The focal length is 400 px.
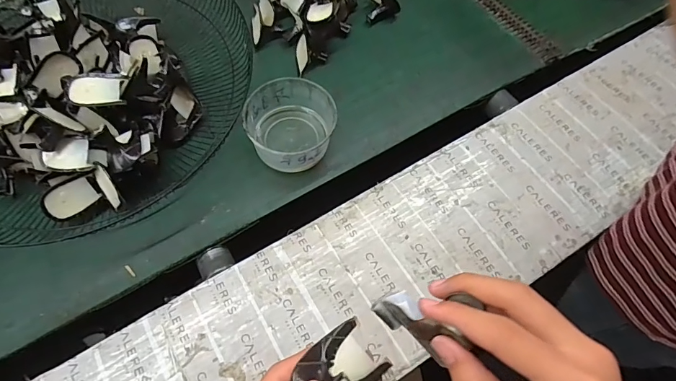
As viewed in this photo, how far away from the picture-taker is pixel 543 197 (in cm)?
53.3

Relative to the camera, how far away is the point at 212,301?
17.51 inches

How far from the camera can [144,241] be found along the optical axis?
1.596ft

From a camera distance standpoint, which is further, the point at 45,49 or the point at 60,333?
the point at 45,49

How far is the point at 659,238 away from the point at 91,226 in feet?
2.088

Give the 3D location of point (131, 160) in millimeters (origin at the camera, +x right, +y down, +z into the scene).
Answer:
(-242, -35, 459)

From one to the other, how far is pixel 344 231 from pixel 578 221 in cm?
29.4

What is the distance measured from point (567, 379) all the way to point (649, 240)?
0.343m

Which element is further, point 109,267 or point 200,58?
point 200,58

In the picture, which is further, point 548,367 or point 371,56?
point 371,56

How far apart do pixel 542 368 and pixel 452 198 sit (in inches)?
12.72

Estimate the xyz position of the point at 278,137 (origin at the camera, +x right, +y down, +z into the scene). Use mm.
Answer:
(-84, -75, 561)

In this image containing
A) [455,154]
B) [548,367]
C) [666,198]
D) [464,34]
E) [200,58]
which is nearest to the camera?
[548,367]

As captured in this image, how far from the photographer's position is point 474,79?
63.5 centimetres

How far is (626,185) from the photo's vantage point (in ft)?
1.811

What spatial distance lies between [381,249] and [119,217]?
1.040 feet

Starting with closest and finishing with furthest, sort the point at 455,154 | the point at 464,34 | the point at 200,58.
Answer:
the point at 455,154 → the point at 200,58 → the point at 464,34

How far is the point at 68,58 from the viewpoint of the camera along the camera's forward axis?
48.9 centimetres

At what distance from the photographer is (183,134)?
21.55 inches

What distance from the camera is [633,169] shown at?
0.563 m

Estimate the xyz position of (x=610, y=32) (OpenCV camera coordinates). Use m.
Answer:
(0.479, -0.279, 0.736)

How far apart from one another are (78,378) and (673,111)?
0.836 meters

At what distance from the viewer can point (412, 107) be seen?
0.605 m
